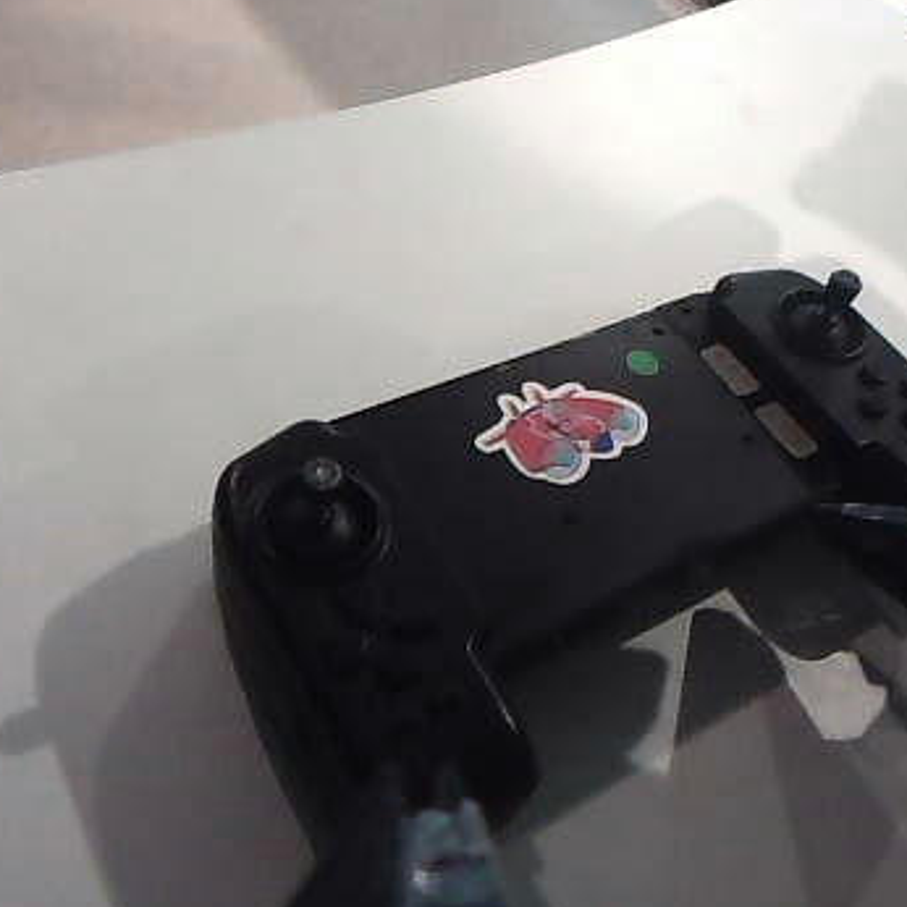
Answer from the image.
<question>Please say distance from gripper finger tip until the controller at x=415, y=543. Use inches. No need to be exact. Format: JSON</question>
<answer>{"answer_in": 7}</answer>
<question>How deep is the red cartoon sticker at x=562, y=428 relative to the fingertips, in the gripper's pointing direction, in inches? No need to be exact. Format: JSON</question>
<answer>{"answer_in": 8}</answer>
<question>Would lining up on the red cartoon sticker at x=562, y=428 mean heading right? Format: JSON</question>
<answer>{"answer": true}</answer>
